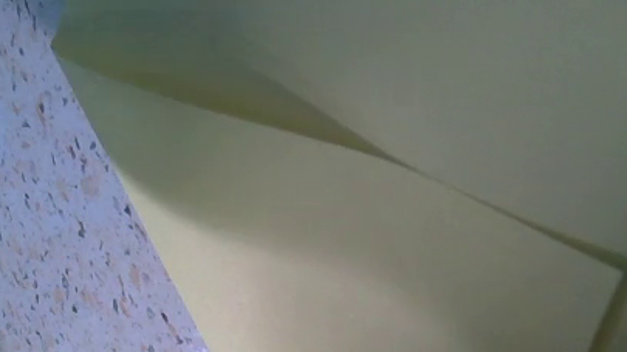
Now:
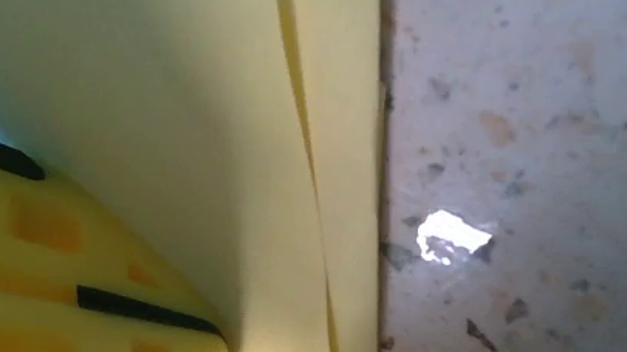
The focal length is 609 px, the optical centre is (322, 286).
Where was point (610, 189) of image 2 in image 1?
out of view
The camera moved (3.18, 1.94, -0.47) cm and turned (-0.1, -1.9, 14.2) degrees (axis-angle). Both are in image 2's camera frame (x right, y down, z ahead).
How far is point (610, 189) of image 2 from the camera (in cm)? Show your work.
In image 1: out of view, so can't triangulate
Depth ≈ 4.9 cm
